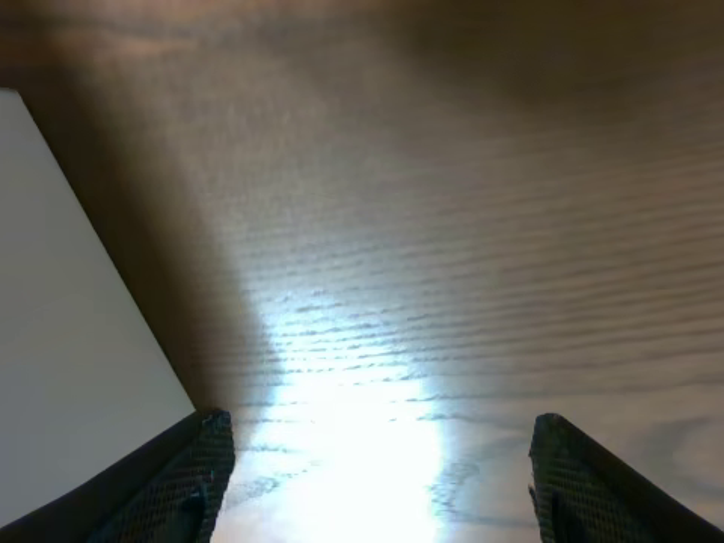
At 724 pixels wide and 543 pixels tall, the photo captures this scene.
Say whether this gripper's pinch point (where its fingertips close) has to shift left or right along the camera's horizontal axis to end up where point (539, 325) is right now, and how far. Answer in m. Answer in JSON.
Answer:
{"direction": "right", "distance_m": 0.071}

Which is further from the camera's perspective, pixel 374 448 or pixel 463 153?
pixel 374 448

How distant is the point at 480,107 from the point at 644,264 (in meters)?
0.091

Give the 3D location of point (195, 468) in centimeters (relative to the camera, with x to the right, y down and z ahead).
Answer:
(-2.7, 3.2, 8.0)

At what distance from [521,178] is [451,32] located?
6.0cm

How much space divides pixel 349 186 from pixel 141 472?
14.4 centimetres

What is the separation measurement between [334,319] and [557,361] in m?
0.097

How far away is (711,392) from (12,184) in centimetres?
28.7

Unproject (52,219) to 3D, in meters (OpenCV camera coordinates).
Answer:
(-0.117, -0.020, 0.188)

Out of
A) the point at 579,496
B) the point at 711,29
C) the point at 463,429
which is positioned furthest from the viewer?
the point at 463,429

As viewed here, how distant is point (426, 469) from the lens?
0.223 meters

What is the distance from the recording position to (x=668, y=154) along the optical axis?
0.181m

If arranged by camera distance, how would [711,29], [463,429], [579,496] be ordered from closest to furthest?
[579,496]
[711,29]
[463,429]

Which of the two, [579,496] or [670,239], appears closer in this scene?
[579,496]

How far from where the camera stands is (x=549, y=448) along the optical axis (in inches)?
3.36

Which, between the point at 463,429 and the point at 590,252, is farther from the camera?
the point at 463,429

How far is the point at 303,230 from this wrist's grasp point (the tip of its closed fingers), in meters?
0.120

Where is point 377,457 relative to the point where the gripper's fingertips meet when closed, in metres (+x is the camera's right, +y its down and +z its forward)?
(0.004, 0.051, 0.129)

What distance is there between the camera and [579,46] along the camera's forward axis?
6.87 inches

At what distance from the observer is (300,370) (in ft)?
0.709

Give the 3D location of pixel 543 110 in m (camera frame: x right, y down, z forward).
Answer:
(0.069, -0.060, 0.181)

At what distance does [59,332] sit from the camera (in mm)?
174

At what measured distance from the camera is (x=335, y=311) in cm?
20.8

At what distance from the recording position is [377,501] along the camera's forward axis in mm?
230

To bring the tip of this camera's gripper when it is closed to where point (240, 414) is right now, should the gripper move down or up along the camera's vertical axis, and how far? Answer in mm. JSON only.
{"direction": "down", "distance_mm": 30}

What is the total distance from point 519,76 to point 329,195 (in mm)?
85

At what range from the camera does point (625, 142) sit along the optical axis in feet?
0.595
